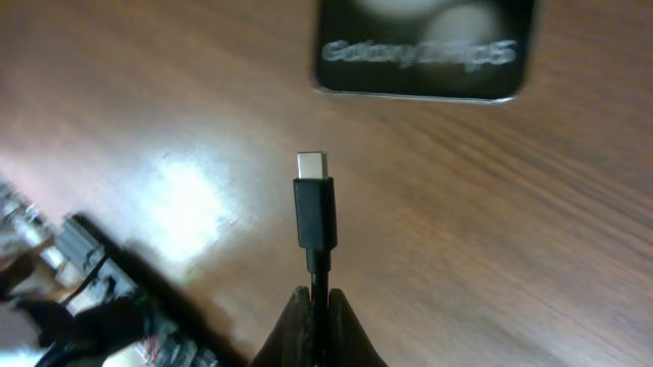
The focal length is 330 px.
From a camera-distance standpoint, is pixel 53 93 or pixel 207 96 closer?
pixel 207 96

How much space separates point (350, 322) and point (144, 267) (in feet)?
1.52

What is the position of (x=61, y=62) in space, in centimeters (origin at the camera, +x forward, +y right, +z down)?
(50.3, -40.2, -18.4)

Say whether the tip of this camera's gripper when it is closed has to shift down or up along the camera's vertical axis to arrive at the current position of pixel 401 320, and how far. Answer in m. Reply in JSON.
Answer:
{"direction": "down", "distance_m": 0.095}

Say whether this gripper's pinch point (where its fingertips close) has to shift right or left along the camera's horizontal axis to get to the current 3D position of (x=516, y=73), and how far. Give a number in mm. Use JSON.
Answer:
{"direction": "right", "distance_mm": 55}

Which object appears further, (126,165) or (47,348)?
(126,165)

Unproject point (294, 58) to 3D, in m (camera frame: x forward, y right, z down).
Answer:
(0.343, -0.030, -0.129)

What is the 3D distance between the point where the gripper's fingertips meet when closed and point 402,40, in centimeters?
8.5

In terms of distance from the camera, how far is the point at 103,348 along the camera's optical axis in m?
0.35

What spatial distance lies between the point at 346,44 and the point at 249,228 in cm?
29.7

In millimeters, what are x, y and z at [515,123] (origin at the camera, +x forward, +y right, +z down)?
(265, 155, -47)

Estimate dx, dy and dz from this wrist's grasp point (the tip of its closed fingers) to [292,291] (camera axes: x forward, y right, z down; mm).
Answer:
(262, -33, 82)

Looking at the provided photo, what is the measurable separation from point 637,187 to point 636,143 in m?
0.03

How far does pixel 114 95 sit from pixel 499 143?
1.578 feet

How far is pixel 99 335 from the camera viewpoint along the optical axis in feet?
1.16

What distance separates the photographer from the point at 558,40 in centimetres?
25.1

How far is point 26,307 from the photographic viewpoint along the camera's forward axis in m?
0.31

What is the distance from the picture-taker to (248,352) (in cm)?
38.5

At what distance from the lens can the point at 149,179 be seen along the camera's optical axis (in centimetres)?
43.7

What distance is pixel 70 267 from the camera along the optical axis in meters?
0.48

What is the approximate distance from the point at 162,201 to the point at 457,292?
0.36 meters

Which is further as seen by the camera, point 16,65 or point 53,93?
point 16,65

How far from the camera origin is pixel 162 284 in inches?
17.21

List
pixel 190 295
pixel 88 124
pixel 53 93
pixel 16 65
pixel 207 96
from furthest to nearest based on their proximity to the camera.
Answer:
1. pixel 16 65
2. pixel 53 93
3. pixel 88 124
4. pixel 190 295
5. pixel 207 96

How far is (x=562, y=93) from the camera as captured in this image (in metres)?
0.25

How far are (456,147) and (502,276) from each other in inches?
4.52

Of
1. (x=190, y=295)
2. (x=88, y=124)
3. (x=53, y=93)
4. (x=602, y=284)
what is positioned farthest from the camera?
(x=53, y=93)
